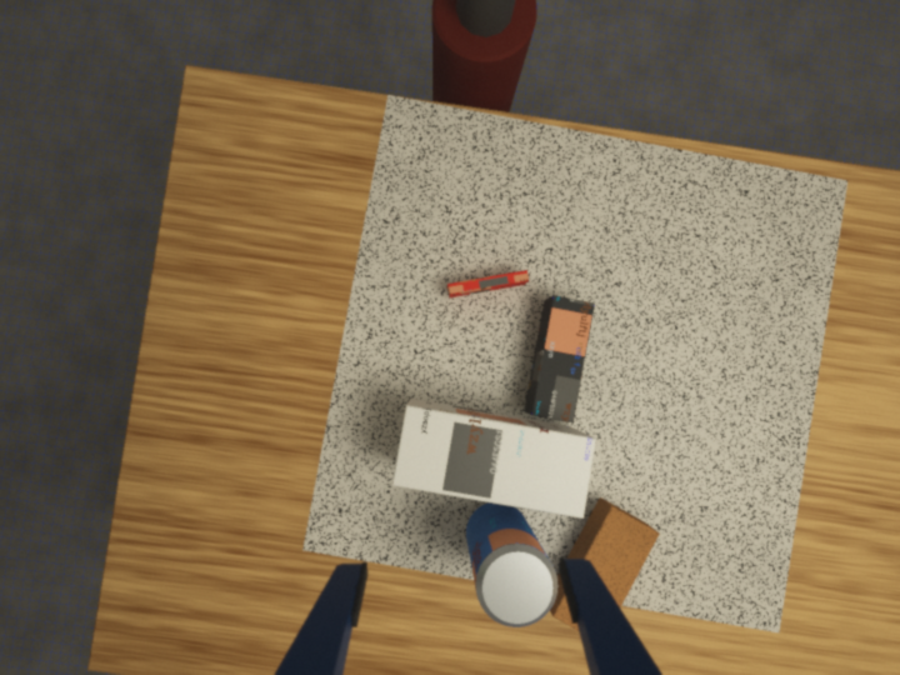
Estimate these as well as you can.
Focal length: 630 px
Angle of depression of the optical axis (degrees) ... 87°
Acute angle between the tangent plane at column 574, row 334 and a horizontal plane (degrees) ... 0°
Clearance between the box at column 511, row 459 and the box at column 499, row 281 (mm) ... 90 millimetres
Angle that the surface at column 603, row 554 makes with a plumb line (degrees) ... 90°
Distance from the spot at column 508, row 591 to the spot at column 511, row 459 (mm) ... 88 millimetres
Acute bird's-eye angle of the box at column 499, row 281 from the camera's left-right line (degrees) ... 10°
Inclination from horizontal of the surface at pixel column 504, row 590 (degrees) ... 0°
